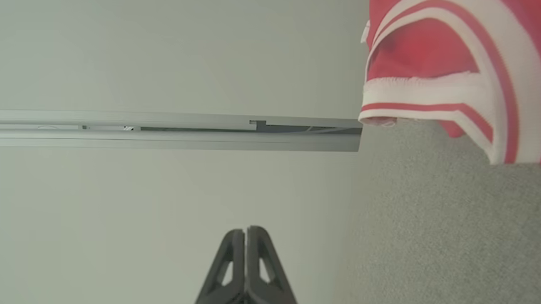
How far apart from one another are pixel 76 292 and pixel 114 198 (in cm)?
32.4

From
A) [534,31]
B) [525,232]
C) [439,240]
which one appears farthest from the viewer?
[439,240]

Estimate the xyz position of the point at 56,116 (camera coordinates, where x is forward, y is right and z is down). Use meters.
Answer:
(0.746, -0.467, -0.079)

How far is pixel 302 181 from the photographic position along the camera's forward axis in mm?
806

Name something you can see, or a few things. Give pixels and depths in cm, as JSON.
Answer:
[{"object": "garment", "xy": [535, 43], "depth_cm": 13.3}]

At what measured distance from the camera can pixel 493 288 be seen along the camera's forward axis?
19.4cm

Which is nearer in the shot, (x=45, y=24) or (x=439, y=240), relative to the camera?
(x=439, y=240)

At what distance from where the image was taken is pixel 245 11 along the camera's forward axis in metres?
0.700

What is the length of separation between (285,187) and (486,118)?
67.1cm

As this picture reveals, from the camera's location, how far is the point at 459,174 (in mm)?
234

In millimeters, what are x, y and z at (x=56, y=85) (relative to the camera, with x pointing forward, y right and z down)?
(728, -451, -140)

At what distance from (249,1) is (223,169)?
337mm

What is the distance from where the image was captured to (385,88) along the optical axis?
0.221 meters

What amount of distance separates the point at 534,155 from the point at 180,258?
83.6 cm

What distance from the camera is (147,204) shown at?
811 mm

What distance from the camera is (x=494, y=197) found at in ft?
0.662

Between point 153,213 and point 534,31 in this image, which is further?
point 153,213

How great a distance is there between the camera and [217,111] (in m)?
0.755
